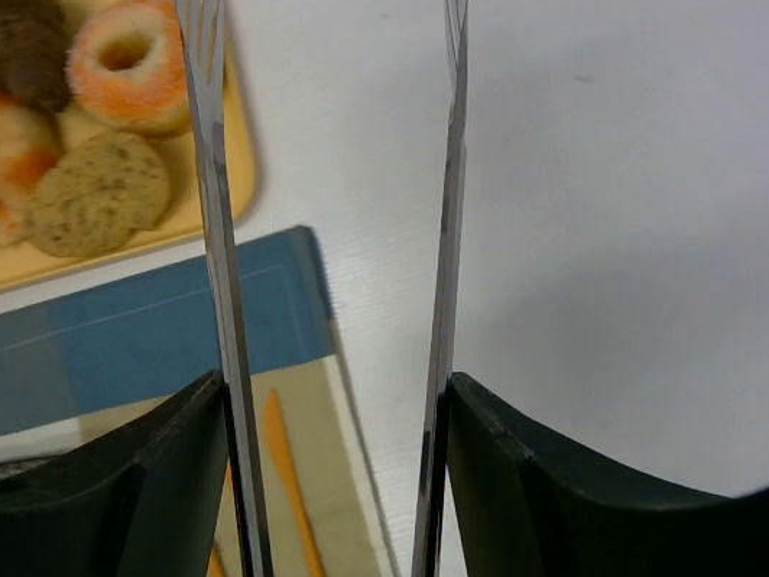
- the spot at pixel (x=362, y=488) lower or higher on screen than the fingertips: Lower.
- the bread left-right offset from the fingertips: 14.3 centimeters left.
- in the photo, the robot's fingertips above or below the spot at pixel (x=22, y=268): Below.
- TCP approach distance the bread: 19.2 centimeters.
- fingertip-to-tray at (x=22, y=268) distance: 32.1 centimeters.
